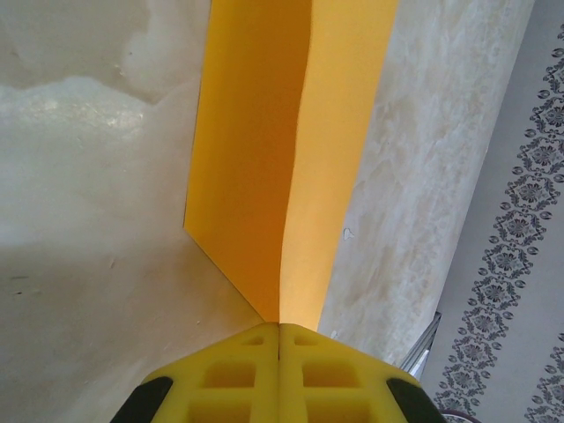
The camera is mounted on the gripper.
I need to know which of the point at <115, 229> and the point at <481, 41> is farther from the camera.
The point at <481, 41> is the farther one.
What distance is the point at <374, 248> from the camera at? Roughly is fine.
It's roughly 24 centimeters from the lens.
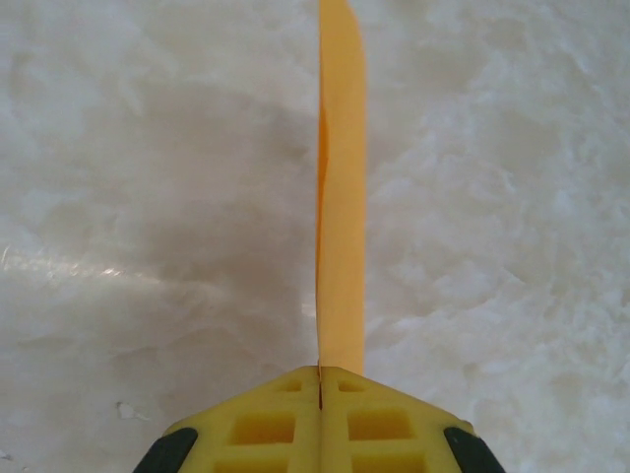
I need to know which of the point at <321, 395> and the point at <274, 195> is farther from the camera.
The point at <274, 195> is the farther one.
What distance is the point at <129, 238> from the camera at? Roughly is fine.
It's roughly 18 centimeters from the lens.
